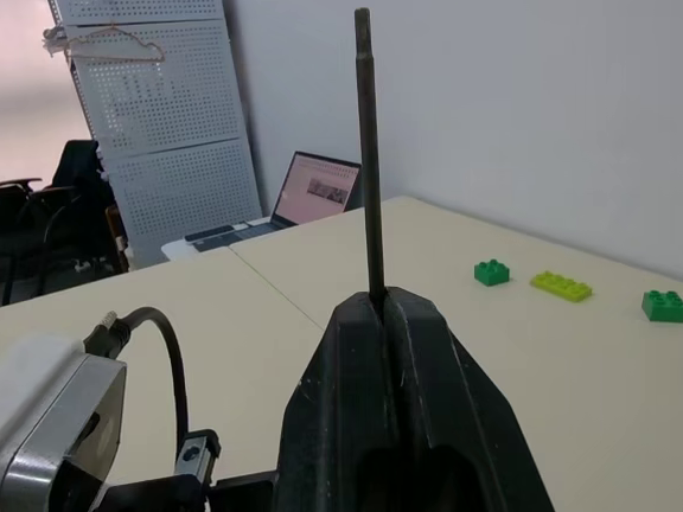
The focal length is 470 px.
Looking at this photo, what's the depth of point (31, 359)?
Approximately 121 mm.
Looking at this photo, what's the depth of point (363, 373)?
Approximately 67 mm.
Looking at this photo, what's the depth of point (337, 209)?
Approximately 1166 mm.
